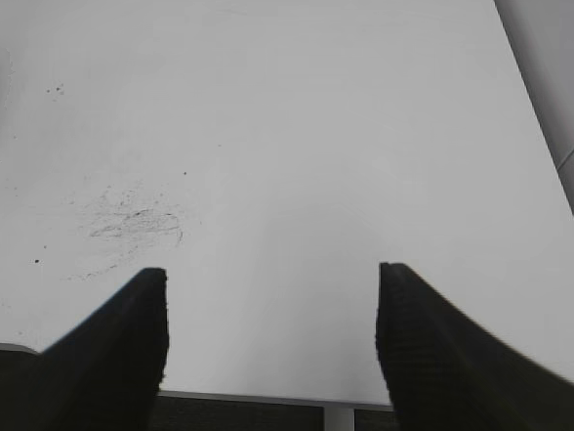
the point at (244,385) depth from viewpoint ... 0.338 meters
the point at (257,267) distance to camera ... 0.389 meters
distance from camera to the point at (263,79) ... 0.513 meters
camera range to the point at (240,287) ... 0.378 meters
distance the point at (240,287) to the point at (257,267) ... 0.022 meters
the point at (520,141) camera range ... 0.486 meters
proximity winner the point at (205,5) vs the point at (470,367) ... the point at (470,367)
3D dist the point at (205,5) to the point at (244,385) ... 0.451 meters
